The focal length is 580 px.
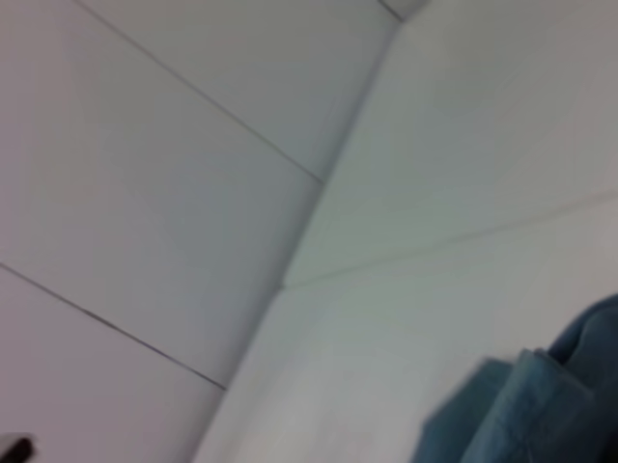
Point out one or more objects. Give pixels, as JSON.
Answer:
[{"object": "shirt", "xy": [536, 400]}]

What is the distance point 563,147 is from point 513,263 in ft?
0.382

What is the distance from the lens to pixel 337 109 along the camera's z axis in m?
1.073

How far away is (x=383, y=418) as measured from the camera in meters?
0.507

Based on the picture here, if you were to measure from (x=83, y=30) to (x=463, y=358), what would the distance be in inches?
28.45

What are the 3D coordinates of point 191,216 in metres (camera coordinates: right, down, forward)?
(-0.193, -0.028, 0.922)

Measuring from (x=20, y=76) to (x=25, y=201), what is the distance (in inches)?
6.82

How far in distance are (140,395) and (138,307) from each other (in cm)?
12.7

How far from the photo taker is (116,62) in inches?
34.80

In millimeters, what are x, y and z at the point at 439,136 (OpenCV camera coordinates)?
(156, -122, 728)

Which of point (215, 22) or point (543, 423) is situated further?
point (215, 22)

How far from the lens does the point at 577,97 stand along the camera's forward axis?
1.737ft

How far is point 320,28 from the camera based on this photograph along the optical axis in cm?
106.8

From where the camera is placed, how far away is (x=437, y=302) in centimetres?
53.6

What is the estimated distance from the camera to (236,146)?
0.971 metres

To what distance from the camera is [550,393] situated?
309mm

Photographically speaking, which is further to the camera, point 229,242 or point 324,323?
point 229,242

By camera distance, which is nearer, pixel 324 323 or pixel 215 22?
pixel 324 323
